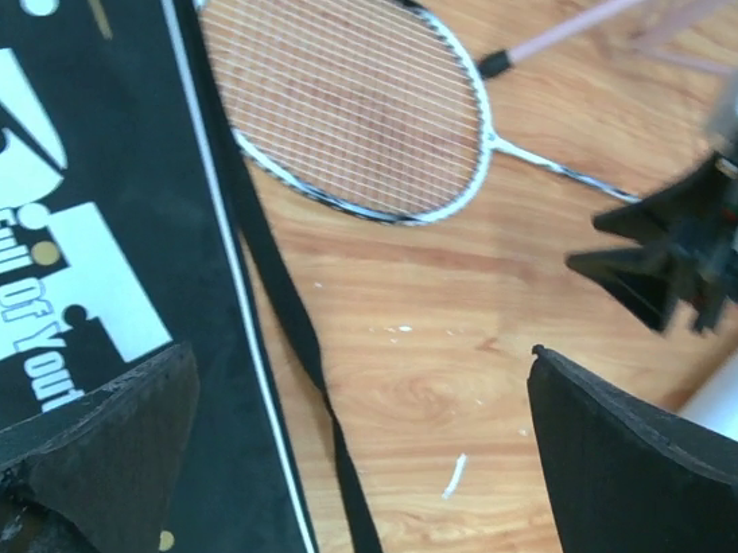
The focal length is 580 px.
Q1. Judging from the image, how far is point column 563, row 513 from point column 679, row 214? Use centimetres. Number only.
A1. 27.5

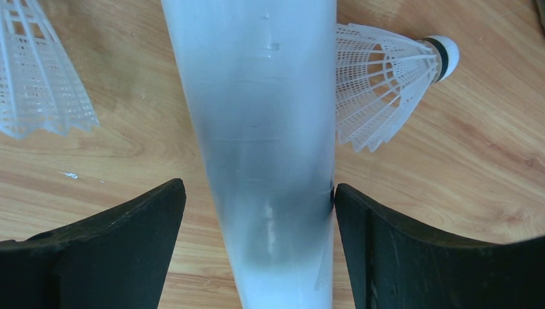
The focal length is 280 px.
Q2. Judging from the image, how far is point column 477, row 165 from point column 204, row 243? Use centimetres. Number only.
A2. 22.9

